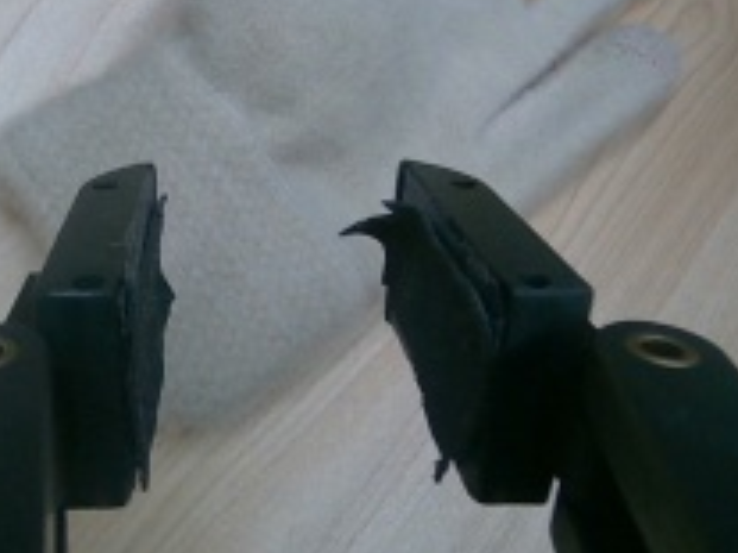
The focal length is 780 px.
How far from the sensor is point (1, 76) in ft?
0.55

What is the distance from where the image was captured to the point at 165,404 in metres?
0.16

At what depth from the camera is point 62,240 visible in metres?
0.08

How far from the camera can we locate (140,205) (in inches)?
3.70

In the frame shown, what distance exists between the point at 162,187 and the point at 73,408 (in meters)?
0.10

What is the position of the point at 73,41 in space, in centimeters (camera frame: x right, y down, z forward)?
(-7.1, -5.7, 17.5)

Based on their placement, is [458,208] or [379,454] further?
[379,454]

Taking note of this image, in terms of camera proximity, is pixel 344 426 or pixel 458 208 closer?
pixel 458 208

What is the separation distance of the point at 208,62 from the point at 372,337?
72 millimetres

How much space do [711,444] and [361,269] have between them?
116 mm

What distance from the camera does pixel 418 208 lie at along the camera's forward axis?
10.3cm

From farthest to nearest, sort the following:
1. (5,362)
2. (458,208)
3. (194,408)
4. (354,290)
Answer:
(354,290) > (194,408) > (458,208) > (5,362)

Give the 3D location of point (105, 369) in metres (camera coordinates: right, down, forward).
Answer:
(-0.027, 0.009, 0.075)

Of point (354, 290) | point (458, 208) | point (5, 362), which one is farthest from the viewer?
point (354, 290)

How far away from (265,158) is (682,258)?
110 mm

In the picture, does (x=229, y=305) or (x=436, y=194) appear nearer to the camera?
(x=436, y=194)

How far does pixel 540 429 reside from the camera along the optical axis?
8.7cm

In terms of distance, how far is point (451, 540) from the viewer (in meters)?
0.17

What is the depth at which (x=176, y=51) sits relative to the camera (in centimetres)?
16.9

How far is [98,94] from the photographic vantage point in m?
0.16

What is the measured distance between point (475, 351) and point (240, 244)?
9.3cm

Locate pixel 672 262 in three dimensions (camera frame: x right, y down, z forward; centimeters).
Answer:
(7.4, -0.4, 21.1)
